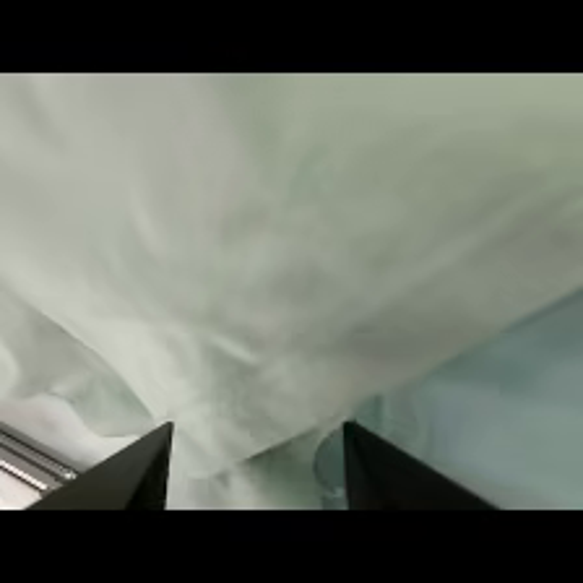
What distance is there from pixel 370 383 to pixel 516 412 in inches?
1.52

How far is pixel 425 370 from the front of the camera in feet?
0.505

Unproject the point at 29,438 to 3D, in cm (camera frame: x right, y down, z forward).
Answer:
(-10.8, 5.5, 28.9)

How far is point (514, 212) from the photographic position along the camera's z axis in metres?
0.120

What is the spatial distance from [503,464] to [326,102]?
102 millimetres

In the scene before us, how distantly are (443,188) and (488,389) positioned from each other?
2.04 inches

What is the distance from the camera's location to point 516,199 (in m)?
0.118

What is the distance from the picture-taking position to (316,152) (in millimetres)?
137

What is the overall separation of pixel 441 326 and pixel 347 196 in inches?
1.51

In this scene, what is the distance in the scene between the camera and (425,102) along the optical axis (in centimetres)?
11.9

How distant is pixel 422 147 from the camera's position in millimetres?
123

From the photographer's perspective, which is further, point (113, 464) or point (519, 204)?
point (113, 464)

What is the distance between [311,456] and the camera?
0.202m

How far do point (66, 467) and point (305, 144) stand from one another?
0.210 meters

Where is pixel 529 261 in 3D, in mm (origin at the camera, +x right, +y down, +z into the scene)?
(57, -13, 123)

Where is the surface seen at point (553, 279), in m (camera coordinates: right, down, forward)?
(0.061, -0.009, 0.122)

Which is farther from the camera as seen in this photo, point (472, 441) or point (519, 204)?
point (472, 441)

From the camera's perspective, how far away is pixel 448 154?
12.1cm

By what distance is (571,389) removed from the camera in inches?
5.24

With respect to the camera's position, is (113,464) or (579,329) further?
(113,464)

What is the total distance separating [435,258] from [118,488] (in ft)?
0.298
